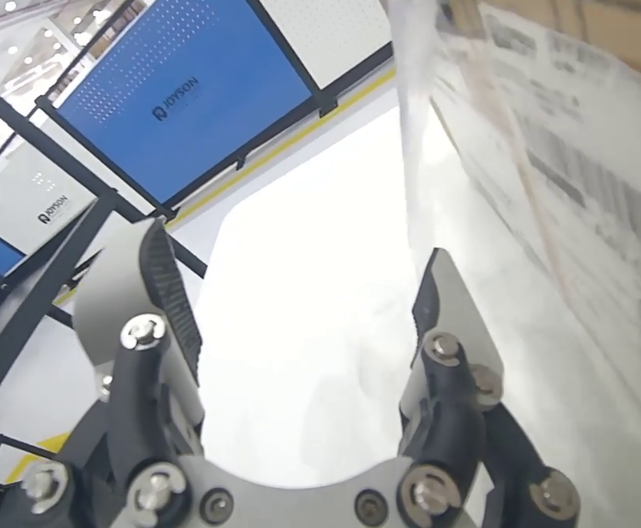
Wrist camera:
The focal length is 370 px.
Which lies at a shorter distance from the camera: the spot at pixel (x=179, y=478) or the spot at pixel (x=373, y=12)?
Answer: The spot at pixel (x=179, y=478)
Distance of the spot at pixel (x=171, y=139) from the lens?
Answer: About 7.9 ft
Which is at a greater distance from the camera, the spot at pixel (x=34, y=375) or the spot at pixel (x=297, y=392)?
Answer: The spot at pixel (x=34, y=375)
The spot at pixel (x=215, y=195) or the spot at pixel (x=346, y=437), which one's closer?
Answer: The spot at pixel (x=346, y=437)
I need the actual distance from the spot at pixel (x=171, y=139) to the spot at pixel (x=346, y=437), not the on-screen one.
Answer: About 8.6 ft
